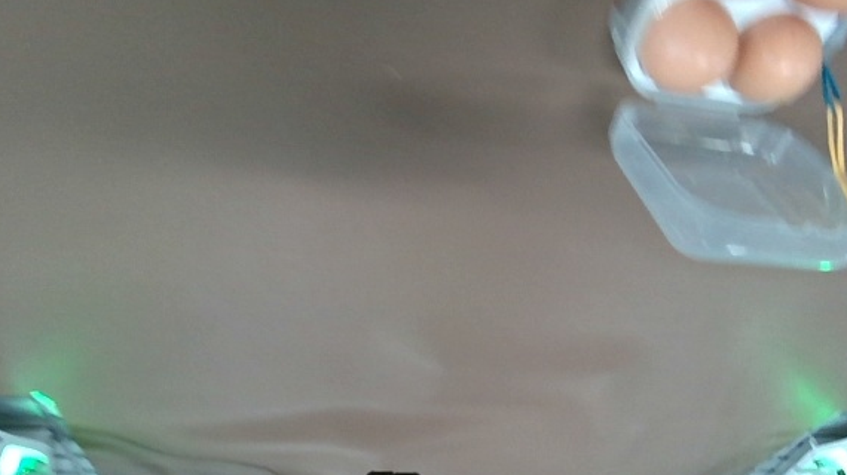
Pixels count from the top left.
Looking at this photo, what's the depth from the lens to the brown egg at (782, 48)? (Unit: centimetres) 26.0 centimetres
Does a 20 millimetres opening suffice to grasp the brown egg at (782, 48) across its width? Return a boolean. false
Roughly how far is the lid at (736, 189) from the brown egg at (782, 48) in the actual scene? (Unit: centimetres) 6.5 centimetres
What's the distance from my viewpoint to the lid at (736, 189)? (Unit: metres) 0.272 metres
